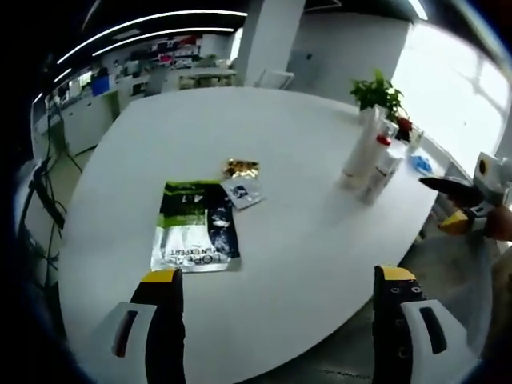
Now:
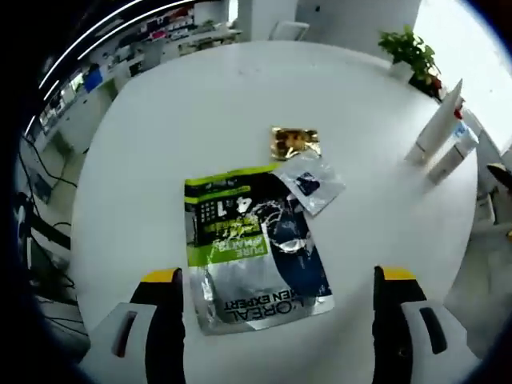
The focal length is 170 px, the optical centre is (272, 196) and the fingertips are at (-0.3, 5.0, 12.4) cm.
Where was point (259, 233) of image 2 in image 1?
[202, 214]
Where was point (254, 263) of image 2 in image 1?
[195, 229]
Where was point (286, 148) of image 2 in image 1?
[233, 171]
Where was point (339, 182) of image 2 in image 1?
[263, 193]
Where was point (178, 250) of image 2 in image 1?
[151, 218]
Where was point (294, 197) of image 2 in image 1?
[229, 198]
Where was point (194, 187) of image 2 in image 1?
[171, 186]
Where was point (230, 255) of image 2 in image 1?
[182, 223]
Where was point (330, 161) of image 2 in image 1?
[263, 181]
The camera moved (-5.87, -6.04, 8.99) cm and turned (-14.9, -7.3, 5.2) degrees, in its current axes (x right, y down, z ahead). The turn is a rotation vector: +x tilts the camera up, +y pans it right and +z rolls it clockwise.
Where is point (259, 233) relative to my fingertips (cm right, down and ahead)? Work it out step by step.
In image 1: (202, 214)
Lens distortion: small
Without the rotation = (202, 214) rotated by (14.9, 7.3, -5.2) degrees = (226, 175)
Shift in y = 175 - 233 = -58 px
Pixels from centre = 175 - 196 = -21 px
Depth = (focal length * move down - pixels from centre * move ahead) / shift = (170 * (-6.04) - (-21) * 8.99) / (-58) = (-1026.8 - (-188.79)) / (-58) = -838.01 / (-58) = 14.4 cm
Right of the camera = (x - centre x) * depth / focal length = (259 - 272) * 14.4 / 170 = -1.1 cm
Down from the camera = (y - centre y) * depth / focal length = (233 - 196) * 14.4 / 170 = 3.1 cm
Offset = (right, down, depth) - fingertips = (-1.1, 3.1, 14.4) - (-0.3, 5.0, 12.4) = (-0.8, -1.9, 2.0) cm
Between the fingers? no
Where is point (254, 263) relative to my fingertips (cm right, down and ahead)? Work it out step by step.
In image 1: (195, 229)
Lens distortion: small
Without the rotation = (195, 229) rotated by (14.9, 7.3, -5.2) degrees = (222, 189)
Shift in y = 189 - 263 = -74 px
Pixels from centre = 189 - 196 = -7 px
Depth = (focal length * move down - pixels from centre * move ahead) / shift = (170 * (-6.04) - (-7) * 8.99) / (-74) = (-1026.8 - (-62.93)) / (-74) = -963.87 / (-74) = 13.0 cm
Right of the camera: about -1.5 cm
Down from the camera: about 5.5 cm
Offset = (right, down, depth) - fingertips = (-1.5, 5.5, 13.0) - (-0.3, 5.0, 12.4) = (-1.2, 0.5, 0.6) cm
Between the fingers? maybe
